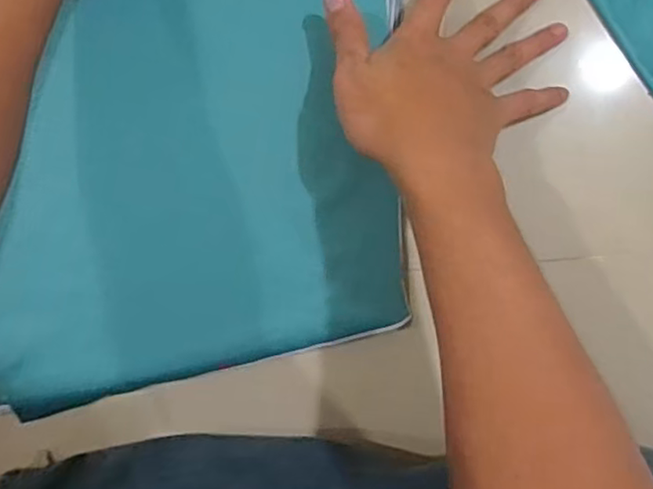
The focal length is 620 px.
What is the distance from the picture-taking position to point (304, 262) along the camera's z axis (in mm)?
444

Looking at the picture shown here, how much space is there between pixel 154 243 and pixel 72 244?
51mm

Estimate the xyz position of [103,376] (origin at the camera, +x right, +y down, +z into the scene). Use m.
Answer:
(-0.138, 0.081, 0.463)

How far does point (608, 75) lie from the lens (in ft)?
1.400

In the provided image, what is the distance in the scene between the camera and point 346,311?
440 millimetres

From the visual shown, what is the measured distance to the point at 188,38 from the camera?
43.8 cm

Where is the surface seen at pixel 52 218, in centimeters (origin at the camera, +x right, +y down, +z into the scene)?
(-17.3, -2.3, 45.5)

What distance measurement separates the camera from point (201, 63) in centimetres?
44.0

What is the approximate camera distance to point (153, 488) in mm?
434

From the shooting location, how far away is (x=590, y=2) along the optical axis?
42.5 centimetres

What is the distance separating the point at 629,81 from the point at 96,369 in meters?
0.422

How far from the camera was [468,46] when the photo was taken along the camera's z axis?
39.5cm

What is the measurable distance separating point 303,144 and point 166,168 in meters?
0.094

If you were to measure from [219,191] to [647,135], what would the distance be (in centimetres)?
31.5

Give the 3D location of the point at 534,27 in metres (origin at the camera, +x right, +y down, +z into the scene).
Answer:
(0.153, -0.161, 0.423)

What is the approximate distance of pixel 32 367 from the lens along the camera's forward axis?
46.3 cm

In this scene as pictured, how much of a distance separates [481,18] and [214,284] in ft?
0.856

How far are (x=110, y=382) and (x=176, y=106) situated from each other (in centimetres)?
18.7
